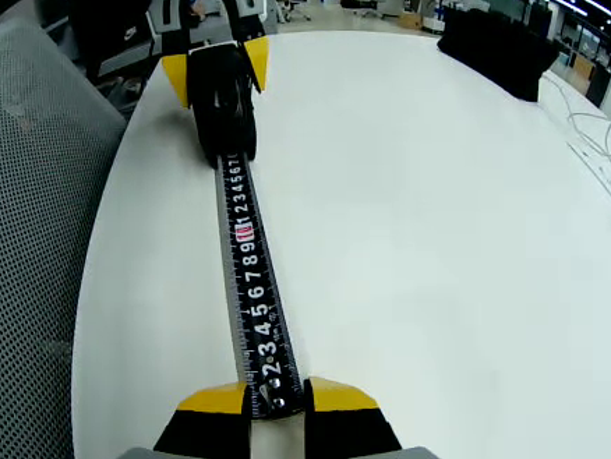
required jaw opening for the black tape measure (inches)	1
